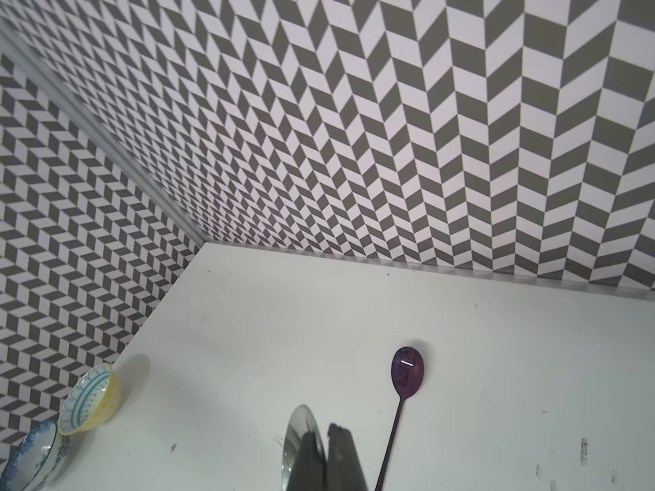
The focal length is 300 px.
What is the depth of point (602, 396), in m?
0.236
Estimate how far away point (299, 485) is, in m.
0.067
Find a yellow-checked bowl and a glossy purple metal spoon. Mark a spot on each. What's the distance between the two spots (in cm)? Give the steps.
Yellow-checked bowl: at (81, 407), depth ≈ 59.4 cm
Glossy purple metal spoon: at (407, 363), depth ≈ 30.8 cm
Difference in the image plane ≈ 57.6 cm
Depth difference = 59.4 − 30.8 = 28.6 cm
Straight-line distance = √(difference in the image plane² + depth difference²) = √(57.6² + 28.6²) = 64.3 cm
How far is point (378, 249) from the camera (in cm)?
46.3
